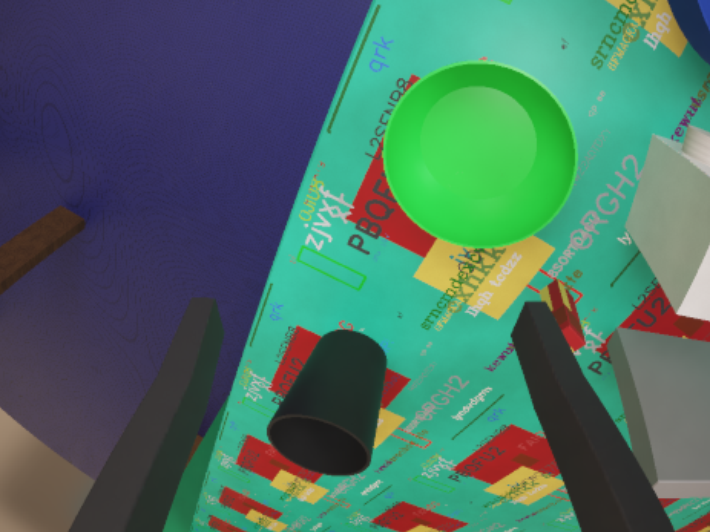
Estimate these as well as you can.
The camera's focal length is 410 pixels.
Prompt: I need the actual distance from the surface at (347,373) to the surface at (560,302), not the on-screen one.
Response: 152 mm

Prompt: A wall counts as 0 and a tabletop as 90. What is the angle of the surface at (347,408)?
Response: 4°

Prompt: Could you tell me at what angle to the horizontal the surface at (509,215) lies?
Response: 57°

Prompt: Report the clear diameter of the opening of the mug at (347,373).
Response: 71 mm

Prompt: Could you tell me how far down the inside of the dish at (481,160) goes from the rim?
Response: 30 mm

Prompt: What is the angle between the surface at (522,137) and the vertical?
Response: 90°

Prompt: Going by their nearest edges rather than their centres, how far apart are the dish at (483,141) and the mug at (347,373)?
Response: 119 mm

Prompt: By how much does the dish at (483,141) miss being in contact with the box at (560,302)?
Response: 56 mm

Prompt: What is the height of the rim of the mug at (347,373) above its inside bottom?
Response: 87 mm

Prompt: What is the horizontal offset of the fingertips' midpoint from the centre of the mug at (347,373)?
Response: 188 mm

